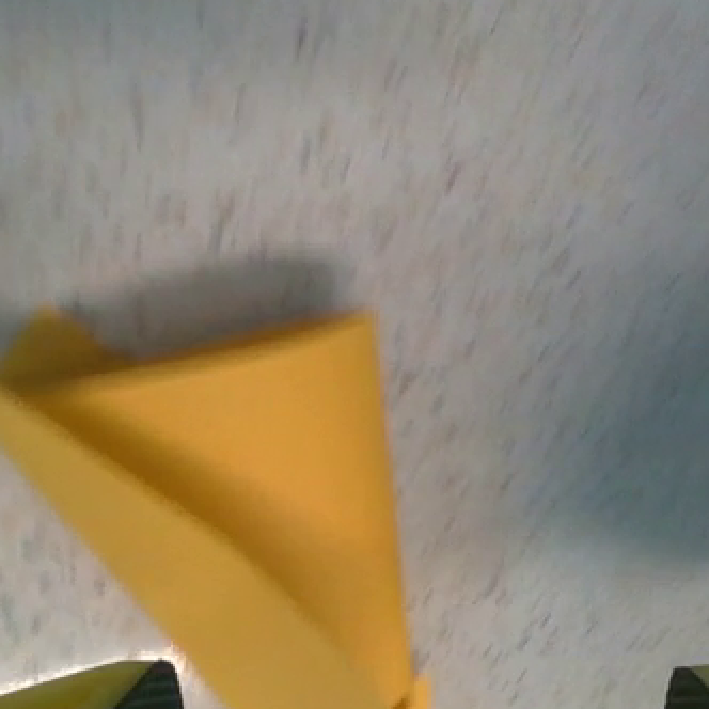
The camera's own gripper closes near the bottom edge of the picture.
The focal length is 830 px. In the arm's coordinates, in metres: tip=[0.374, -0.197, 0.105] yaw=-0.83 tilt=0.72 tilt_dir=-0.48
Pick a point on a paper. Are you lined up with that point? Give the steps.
Paper: at (223, 473)
Going straight down, the gripper lands at: (147, 501)
Error right in the image ≈ 0.015 m
Error up in the image ≈ 0.003 m
Image right, in the arm's axes = (cos(yaw), sin(yaw)) = (cos(-0.83), sin(-0.83)) = (0.675, -0.738)
Image up, in the arm's axes = (-sin(yaw), cos(yaw)) = (0.738, 0.675)
Move = error right × image right + error up × image up = 0.015 × (0.675, -0.738) + 0.003 × (0.738, 0.675) = (0.012, -0.009) m
Target = tip + move = (0.374, -0.197) + (0.012, -0.009) = (0.386, -0.206) m
Distance to move = √(0.012² + (-0.009)²) = 0.015 m
Lined up (within 0.02 m)? 0.015 < 0.02, so yes
